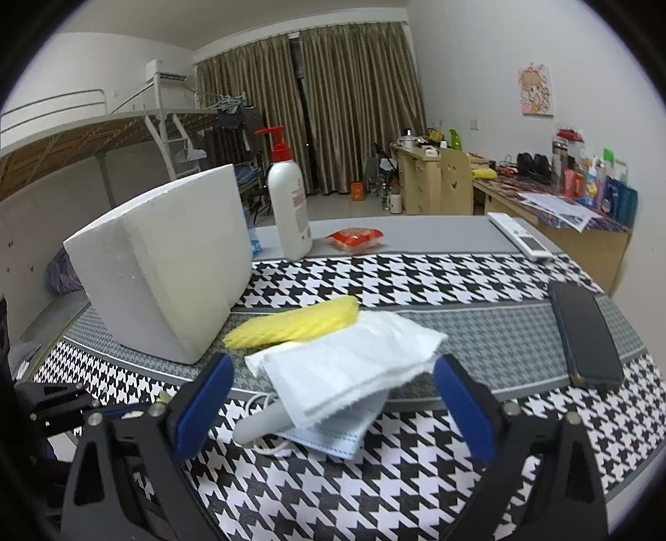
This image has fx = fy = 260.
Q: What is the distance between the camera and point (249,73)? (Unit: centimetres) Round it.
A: 264 centimetres
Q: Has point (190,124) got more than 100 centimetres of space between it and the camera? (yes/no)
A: yes
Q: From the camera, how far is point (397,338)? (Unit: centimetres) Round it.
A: 16 centimetres
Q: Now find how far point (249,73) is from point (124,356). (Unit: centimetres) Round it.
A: 412 centimetres
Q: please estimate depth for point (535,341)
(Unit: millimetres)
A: 188 millimetres
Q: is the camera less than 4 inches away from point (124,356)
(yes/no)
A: no
